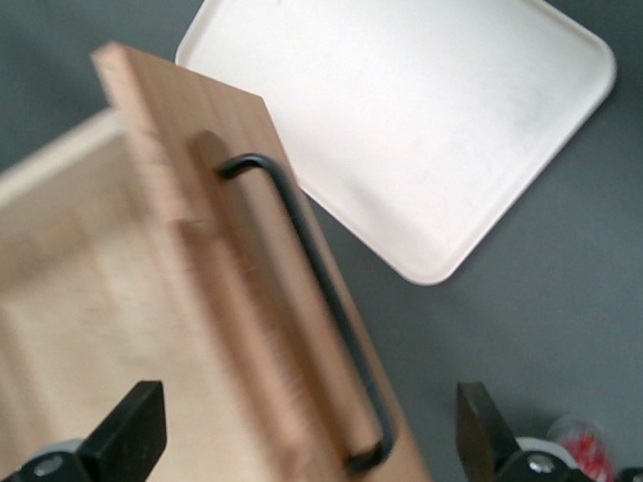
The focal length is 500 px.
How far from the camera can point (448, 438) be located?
1.662 ft

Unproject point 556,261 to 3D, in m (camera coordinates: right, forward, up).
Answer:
(0.214, 0.445, -0.019)

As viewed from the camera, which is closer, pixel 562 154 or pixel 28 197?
pixel 28 197

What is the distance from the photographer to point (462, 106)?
455mm

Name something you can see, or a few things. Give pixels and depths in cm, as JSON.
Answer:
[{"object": "handle", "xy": [326, 285], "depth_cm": 22.0}]

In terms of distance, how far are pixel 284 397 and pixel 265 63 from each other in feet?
1.34

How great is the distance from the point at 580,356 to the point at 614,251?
102 mm

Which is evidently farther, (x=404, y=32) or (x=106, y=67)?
(x=404, y=32)

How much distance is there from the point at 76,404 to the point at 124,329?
76 millimetres

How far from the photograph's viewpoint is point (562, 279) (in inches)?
17.53

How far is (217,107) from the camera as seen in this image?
0.26 meters

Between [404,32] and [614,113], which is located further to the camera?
[404,32]

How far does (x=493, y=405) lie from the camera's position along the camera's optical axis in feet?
0.40

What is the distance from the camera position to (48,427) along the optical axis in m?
0.38

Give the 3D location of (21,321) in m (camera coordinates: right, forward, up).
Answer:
(-0.226, 0.380, -0.061)

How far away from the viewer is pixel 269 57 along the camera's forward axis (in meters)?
0.52

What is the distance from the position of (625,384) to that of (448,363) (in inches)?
6.19

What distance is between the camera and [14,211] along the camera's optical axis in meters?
0.31
